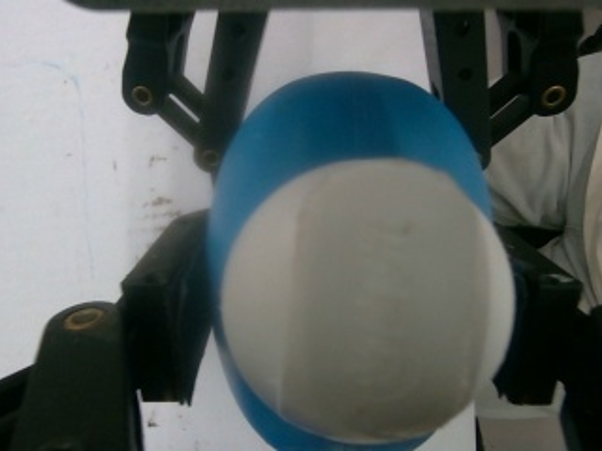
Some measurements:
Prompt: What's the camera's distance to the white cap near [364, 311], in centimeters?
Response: 4.7 cm

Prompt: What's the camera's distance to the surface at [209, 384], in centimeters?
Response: 32.4 cm

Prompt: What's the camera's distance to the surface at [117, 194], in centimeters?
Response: 32.4 cm

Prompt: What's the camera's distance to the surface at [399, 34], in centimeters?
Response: 31.6 cm

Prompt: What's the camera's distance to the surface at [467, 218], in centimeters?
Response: 4.5 cm

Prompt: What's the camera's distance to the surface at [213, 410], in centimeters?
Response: 32.4 cm

